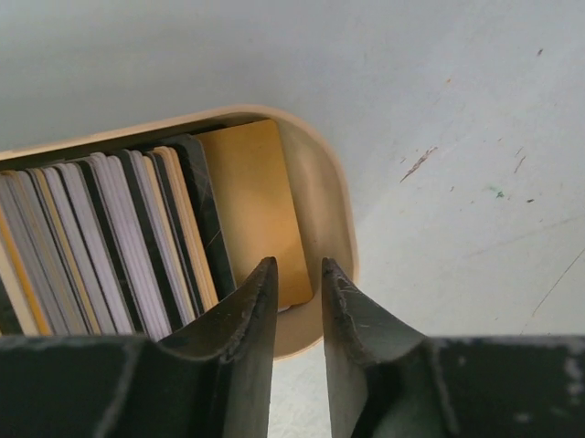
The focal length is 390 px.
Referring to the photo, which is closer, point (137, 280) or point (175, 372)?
point (175, 372)

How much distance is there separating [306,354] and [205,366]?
17.8cm

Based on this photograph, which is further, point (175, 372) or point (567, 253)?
point (567, 253)

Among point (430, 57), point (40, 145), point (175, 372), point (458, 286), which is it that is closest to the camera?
point (175, 372)

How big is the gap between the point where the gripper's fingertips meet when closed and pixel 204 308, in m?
0.049

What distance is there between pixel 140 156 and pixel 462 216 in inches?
6.13

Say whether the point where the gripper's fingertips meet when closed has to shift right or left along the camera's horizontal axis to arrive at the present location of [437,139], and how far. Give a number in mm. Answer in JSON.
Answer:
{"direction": "right", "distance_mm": 68}

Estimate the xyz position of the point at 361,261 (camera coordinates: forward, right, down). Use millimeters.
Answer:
(201, 35, 22)

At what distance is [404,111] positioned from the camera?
0.184 meters

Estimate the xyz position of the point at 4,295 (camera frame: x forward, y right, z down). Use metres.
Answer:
(0.151, -0.110, 0.029)

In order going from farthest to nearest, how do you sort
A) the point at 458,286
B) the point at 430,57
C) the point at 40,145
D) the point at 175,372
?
1. the point at 458,286
2. the point at 430,57
3. the point at 40,145
4. the point at 175,372

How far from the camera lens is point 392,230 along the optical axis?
19.9cm

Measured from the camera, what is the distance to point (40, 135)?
0.169 metres

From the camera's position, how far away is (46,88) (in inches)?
6.50

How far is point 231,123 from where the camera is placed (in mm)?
173

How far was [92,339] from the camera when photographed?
0.113 feet

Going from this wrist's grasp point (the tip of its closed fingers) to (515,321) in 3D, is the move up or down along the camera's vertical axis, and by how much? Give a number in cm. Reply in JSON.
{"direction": "down", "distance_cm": 4.1}

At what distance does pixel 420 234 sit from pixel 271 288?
0.113 m

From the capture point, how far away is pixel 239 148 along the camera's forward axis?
0.162 meters

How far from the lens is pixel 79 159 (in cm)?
14.7

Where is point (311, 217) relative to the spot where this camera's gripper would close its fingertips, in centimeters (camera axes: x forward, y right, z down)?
(3.0, 0.6, -1.9)

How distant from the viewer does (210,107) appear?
174 millimetres

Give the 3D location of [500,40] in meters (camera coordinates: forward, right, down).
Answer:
(0.180, 0.098, -0.084)

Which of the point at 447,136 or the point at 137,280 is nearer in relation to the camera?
the point at 137,280

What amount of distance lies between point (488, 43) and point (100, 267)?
0.199 m

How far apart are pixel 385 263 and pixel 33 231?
0.514ft

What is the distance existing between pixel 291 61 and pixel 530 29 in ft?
0.377
